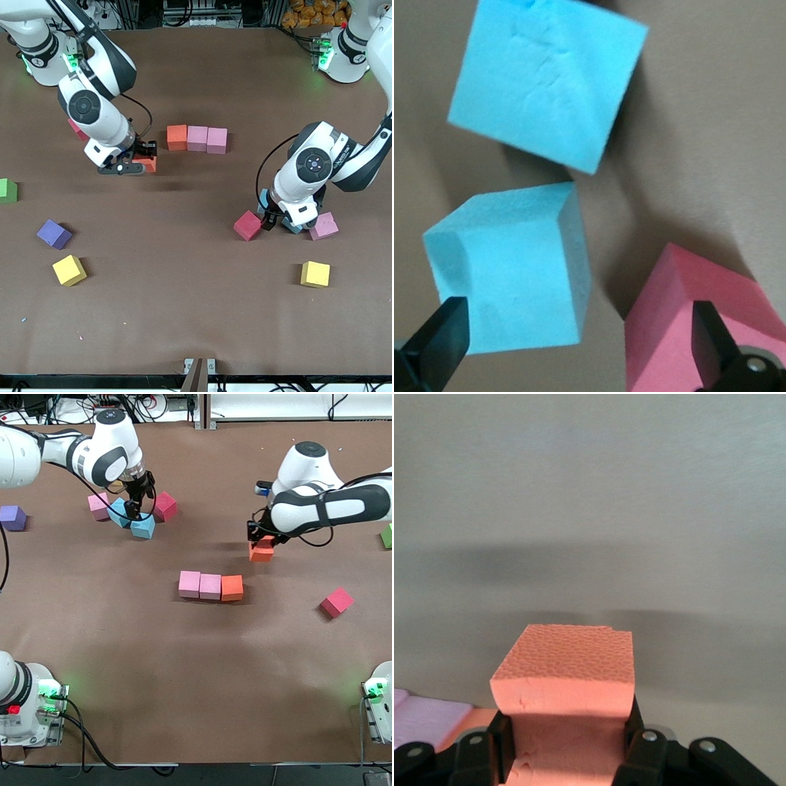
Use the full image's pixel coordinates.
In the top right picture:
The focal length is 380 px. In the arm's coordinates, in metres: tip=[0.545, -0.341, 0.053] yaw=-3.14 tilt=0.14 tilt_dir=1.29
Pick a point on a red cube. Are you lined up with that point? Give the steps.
Red cube: pixel (665, 337)
Spot straight below the gripper: (583, 305)
Gap right in the image ≈ 0.037 m
Gap up in the image ≈ -0.008 m
Image right, in the arm's axes = (cos(yaw), sin(yaw)) = (cos(-3.14), sin(-3.14)) = (-1.000, -0.002)
Image up, in the arm's axes = (-sin(yaw), cos(yaw)) = (0.002, -1.000)
Move = gap right * image right + gap up * image up = 0.037 * (-1.000, -0.002) + (-0.008) * (0.002, -1.000) = (-0.037, 0.008) m
New position = tip + move = (0.545, -0.341) + (-0.037, 0.008) = (0.508, -0.333) m
Distance to move = sqrt((-0.037)^2 + 0.008^2) = 0.038 m
Lined up (within 0.02 m)? 0.038 >= 0.02, so no
